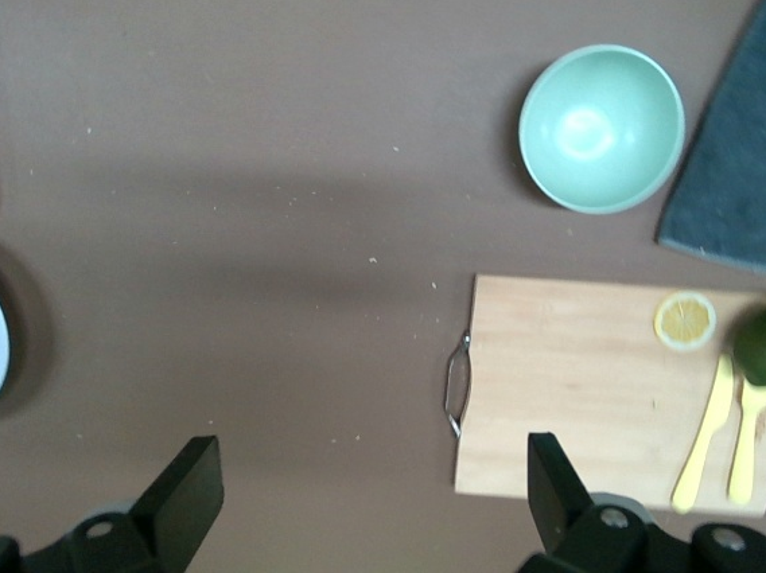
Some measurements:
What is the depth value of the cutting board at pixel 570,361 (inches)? About 20.2 inches.
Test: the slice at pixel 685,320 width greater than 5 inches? No.
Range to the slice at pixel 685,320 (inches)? About 19.7 inches.
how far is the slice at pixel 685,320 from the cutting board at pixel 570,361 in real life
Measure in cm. About 11.7 centimeters.
